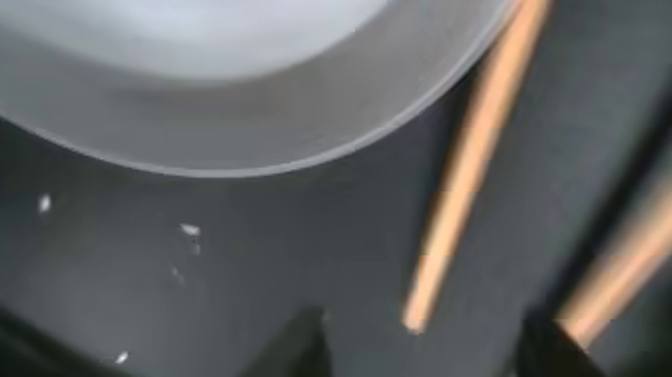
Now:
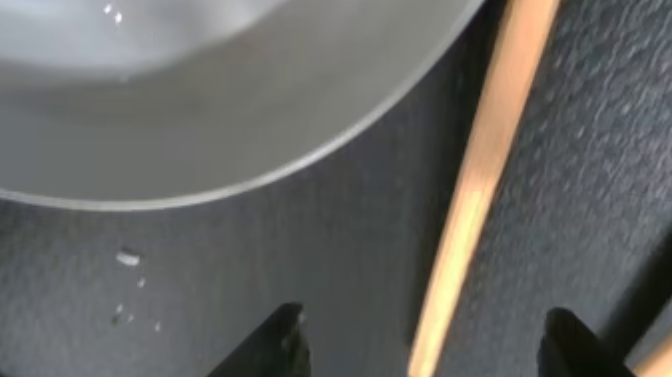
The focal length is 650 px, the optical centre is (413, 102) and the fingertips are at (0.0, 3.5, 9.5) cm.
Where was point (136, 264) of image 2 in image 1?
[196, 233]
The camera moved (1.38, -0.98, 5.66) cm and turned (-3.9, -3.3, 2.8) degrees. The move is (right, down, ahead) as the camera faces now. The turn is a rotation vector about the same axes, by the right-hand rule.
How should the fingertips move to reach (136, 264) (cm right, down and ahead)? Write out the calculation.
Same point in image 1: (196, 233)
Lens distortion: small
With the camera's turn undone = (196, 233) rotated by (3.9, 3.3, -2.8) degrees = (244, 195)
Disparity in x = 244 - 136 = 108 px
Pixels from centre = 244 - 413 = -169 px
Depth = (focal length × move right - pixels from centre × move ahead) / disparity = (650 × 1.38 - (-169) × 5.66) / 108 = (897 - (-956.54)) / 108 = 1853.54 / 108 = 17.2 cm
Right of the camera = (x - centre x) × depth / focal length = (136 - 413) × 17.2 / 650 = -7.3 cm
Down from the camera = (y - centre y) × depth / focal length = (264 - 102) × 17.2 / 650 = 4.3 cm
From the fingertips = (right, down, depth) - fingertips = (-7.3, 4.3, 17.2) - (0.0, 3.5, 9.5) = (-7.3, 0.8, 7.7) cm
Between the fingers? no
